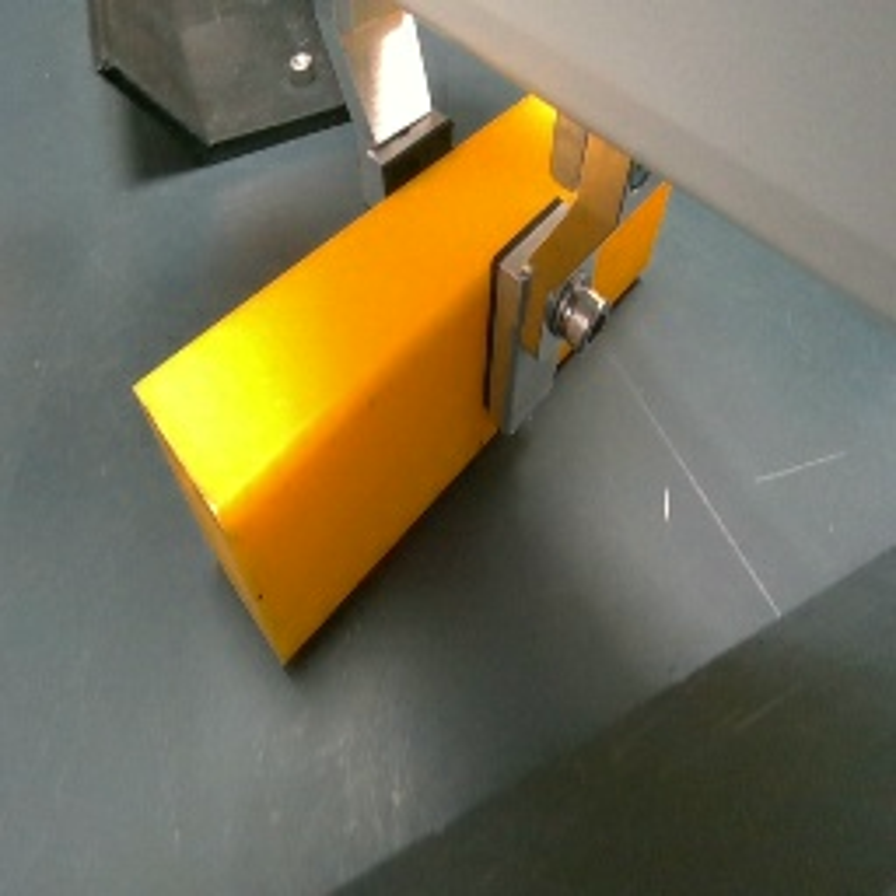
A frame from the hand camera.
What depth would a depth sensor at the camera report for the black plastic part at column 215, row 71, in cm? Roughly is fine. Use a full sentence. From the lens, the black plastic part at column 215, row 71 is about 24 centimeters away.
